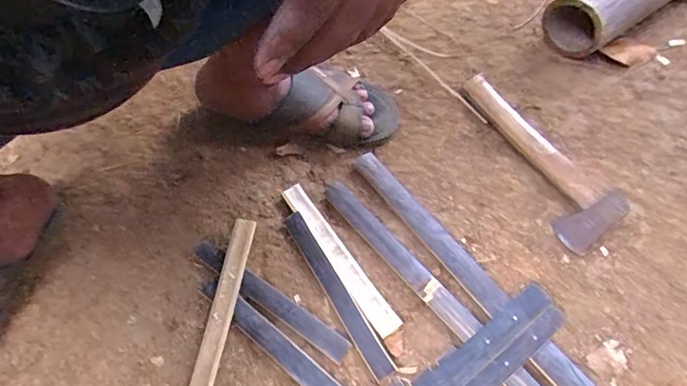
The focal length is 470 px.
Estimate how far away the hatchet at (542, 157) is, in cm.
62.9
